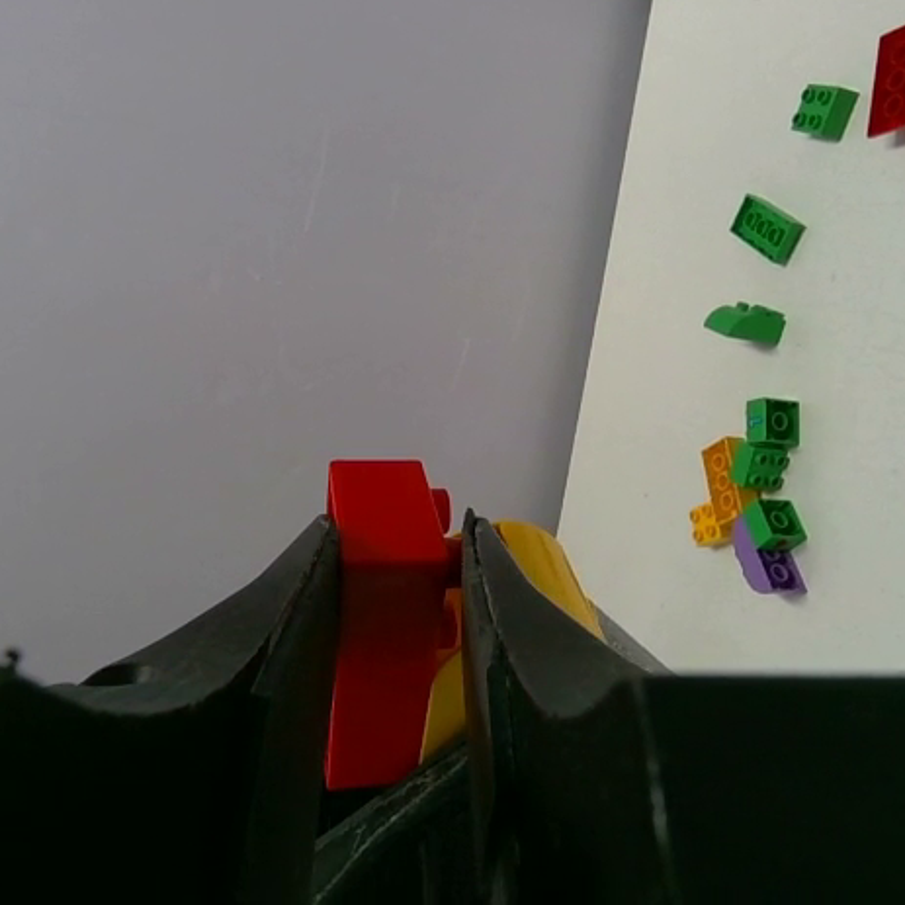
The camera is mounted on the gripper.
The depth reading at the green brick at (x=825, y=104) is 0.525 metres.
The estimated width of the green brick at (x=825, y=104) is 0.035 metres.
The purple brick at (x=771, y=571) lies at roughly 0.534 metres from the camera.
